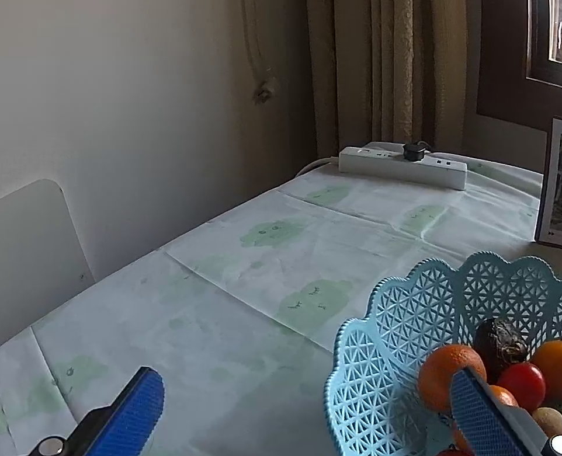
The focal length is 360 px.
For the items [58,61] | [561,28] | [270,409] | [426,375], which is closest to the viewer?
[426,375]

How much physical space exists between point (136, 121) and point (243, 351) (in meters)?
0.513

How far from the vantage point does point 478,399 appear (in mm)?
82

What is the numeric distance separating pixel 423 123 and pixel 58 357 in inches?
31.54

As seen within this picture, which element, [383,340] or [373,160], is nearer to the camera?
[383,340]

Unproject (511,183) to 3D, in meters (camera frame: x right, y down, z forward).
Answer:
(0.347, -0.078, 0.464)

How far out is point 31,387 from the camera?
201 mm

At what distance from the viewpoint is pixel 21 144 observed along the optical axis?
449 mm

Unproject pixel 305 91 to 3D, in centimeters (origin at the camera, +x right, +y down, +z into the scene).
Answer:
(5.7, -34.5, 86.2)

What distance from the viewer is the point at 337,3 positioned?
701 mm

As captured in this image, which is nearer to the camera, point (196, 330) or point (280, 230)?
point (196, 330)

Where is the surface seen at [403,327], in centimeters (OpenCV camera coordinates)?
(7.2, 5.8, 19.5)

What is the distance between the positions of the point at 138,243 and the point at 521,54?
922 millimetres

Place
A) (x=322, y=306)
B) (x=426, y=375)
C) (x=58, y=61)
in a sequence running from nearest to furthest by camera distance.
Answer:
(x=426, y=375)
(x=322, y=306)
(x=58, y=61)

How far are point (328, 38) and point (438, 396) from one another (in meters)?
0.798

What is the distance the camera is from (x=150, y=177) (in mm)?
644

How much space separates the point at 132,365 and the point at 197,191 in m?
0.541

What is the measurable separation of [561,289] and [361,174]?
0.351 meters

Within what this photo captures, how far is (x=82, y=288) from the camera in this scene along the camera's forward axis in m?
0.577

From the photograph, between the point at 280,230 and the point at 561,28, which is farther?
the point at 561,28

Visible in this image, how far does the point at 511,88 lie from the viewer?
0.667 meters

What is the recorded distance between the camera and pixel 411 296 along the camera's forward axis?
0.665 ft

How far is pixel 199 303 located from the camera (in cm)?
27.7
